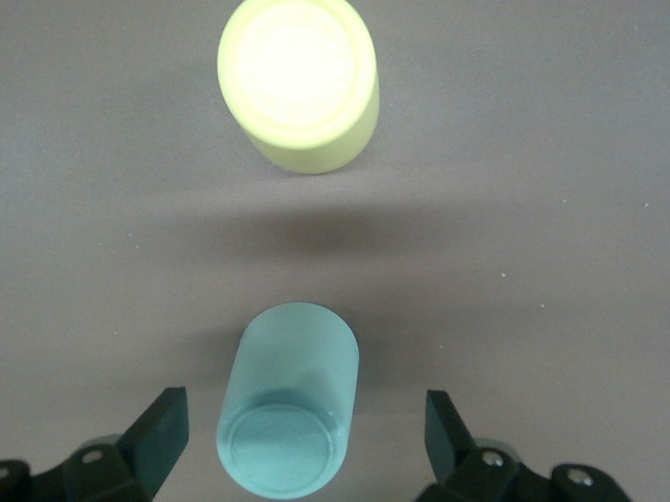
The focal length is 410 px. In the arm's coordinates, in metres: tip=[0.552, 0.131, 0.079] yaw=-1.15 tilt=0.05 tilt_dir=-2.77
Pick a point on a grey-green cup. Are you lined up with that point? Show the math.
Grey-green cup: pixel (289, 414)
Going straight down, the gripper lands at: (311, 394)
Gap right in the image ≈ -0.009 m
Gap up in the image ≈ -0.006 m
Image right, in the arm's axes = (cos(yaw), sin(yaw)) = (cos(-1.15), sin(-1.15)) = (0.408, -0.913)
Image up, in the arm's axes = (-sin(yaw), cos(yaw)) = (0.913, 0.408)
Move = gap right × image right + gap up × image up = -0.009 × (0.408, -0.913) + (-0.006) × (0.913, 0.408) = (-0.009, 0.006) m
Target = tip + move = (0.552, 0.131) + (-0.009, 0.006) = (0.543, 0.137) m
Length of the move = √((-0.009)² + 0.006²) = 0.011 m
Lined up (within 0.02 m)? 0.011 < 0.02, so yes
